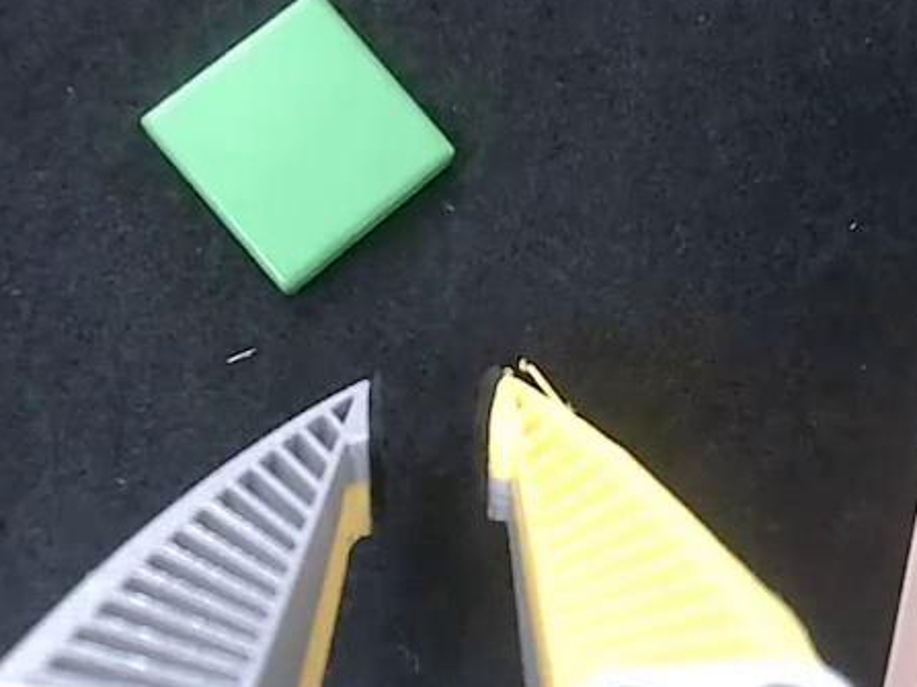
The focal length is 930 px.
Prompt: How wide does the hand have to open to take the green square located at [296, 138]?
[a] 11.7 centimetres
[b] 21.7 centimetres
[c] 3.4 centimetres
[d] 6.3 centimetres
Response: c

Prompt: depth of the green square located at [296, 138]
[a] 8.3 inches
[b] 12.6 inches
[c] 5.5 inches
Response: c

